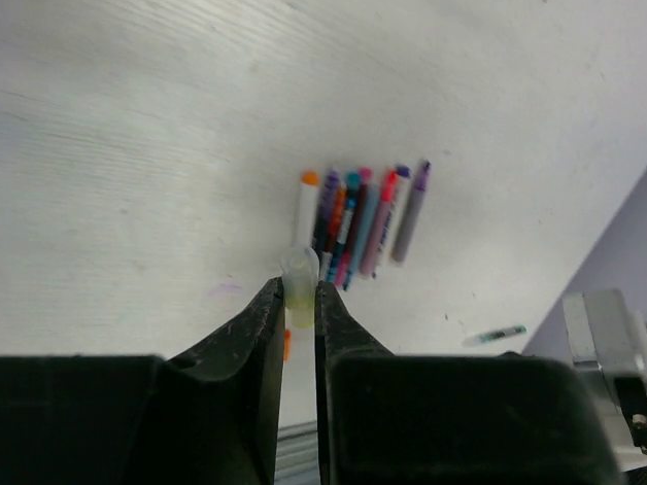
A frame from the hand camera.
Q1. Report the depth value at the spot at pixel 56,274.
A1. 24.6 centimetres

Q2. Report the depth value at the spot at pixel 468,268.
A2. 47.9 centimetres

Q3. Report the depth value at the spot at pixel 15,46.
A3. 18.5 centimetres

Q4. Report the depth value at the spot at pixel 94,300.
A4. 26.7 centimetres

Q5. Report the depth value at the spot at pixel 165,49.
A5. 21.5 centimetres

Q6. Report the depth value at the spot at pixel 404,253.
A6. 39.4 centimetres

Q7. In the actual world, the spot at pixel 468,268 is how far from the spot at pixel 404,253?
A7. 12.7 centimetres

